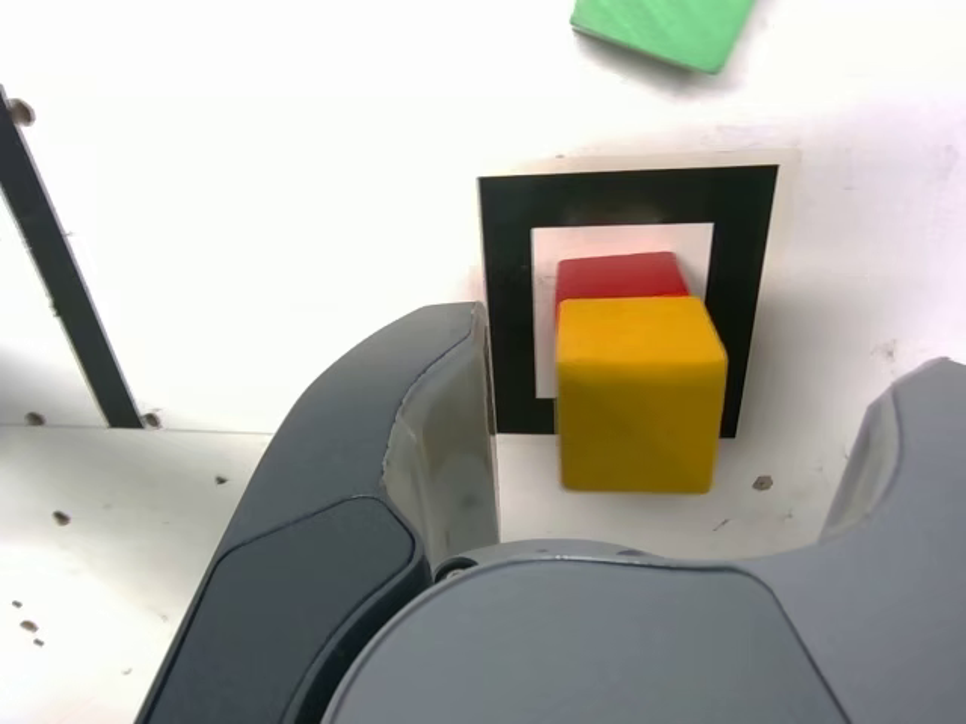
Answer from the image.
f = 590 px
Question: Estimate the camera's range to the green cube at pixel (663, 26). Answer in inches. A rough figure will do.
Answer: I'd say 6 in.

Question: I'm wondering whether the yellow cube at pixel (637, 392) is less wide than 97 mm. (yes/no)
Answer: Yes

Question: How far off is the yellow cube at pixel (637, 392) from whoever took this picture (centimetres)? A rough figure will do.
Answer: 15 cm.

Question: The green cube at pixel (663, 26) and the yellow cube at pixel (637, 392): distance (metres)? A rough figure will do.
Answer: ~0.09 m

